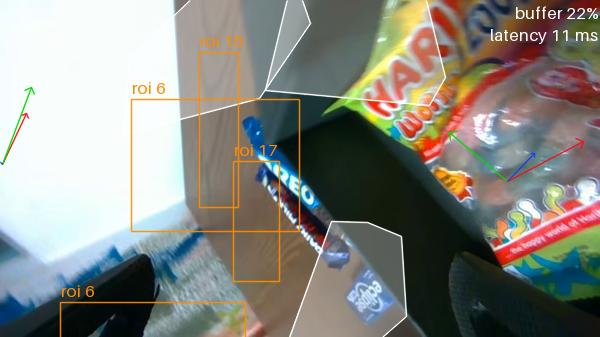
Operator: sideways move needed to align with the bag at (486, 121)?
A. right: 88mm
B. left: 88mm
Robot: A
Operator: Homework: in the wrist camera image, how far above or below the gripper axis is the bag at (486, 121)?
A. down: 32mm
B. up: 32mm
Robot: B
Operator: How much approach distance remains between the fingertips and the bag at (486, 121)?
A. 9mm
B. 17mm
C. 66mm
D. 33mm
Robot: C
